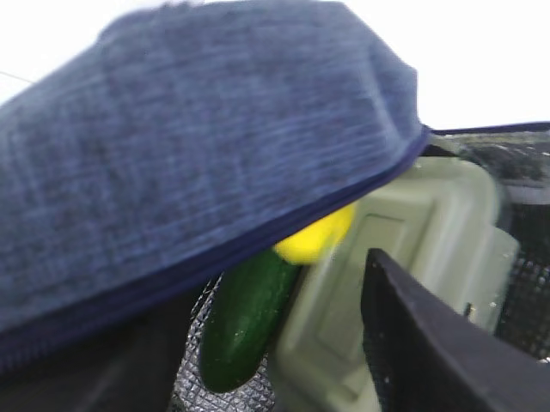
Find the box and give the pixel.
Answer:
(342, 313)

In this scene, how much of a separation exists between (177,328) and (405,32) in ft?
0.941

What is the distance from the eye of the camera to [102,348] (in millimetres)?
73

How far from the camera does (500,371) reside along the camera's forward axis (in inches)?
2.59

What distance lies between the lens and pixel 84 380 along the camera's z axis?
63mm

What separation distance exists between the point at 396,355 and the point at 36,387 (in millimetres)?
68

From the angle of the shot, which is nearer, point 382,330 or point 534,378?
point 534,378

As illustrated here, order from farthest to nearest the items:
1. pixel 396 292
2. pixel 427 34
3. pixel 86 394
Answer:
1. pixel 427 34
2. pixel 396 292
3. pixel 86 394

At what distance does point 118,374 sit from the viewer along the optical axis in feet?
0.222

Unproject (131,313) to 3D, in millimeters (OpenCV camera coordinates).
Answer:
(-27, 23, 78)

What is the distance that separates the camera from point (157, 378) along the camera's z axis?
0.092 m

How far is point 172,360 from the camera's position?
10.3 centimetres

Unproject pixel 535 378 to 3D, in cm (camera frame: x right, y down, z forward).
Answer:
(3.8, 2.8, 6.3)

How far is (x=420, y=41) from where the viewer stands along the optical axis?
0.306 m

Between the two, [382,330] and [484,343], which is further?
[382,330]

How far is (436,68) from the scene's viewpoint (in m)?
0.293

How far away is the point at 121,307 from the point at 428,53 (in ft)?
0.938

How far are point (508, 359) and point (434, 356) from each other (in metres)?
0.012
